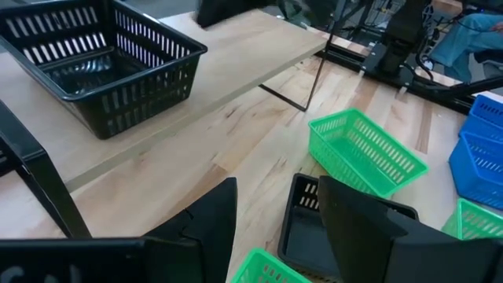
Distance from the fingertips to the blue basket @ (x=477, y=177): 0.415 m.
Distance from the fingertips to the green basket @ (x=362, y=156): 0.376 m.
